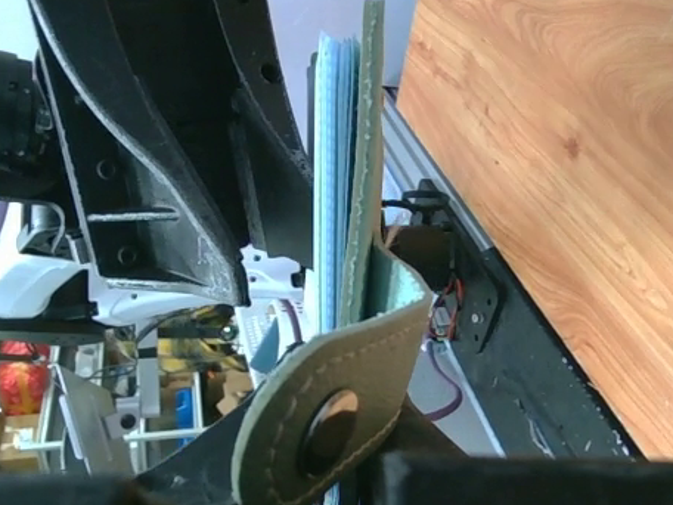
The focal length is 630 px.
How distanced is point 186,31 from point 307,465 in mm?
192

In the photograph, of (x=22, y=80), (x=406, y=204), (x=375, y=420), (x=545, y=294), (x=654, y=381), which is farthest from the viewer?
(x=406, y=204)

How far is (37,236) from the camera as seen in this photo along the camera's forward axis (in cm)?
36.7

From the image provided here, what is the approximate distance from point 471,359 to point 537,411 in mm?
109

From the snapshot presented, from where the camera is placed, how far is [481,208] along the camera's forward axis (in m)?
0.553

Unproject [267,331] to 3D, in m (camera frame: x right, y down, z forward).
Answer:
(-0.124, 0.145, 1.161)

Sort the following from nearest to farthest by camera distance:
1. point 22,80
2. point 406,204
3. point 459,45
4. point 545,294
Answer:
1. point 22,80
2. point 545,294
3. point 459,45
4. point 406,204

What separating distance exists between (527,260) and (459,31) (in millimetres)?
243

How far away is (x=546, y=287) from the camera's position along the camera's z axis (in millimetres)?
455

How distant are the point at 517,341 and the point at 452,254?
11.9cm

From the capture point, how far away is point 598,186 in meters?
0.401

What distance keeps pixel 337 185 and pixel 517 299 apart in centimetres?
41.6

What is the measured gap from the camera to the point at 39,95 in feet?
0.920

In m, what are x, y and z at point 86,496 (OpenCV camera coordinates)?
(-0.014, 0.014, 0.036)

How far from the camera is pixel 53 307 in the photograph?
52.6cm

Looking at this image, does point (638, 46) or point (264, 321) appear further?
point (264, 321)

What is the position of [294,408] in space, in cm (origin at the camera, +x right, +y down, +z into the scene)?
(-0.5, 1.8, 7.1)

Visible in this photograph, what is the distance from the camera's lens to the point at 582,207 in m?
0.417

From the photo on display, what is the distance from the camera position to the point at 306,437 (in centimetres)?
7.3

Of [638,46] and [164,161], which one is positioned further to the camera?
[638,46]

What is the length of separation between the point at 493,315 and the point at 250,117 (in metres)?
0.353

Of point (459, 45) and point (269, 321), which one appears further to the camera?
point (269, 321)

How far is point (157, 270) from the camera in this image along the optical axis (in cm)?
21.8
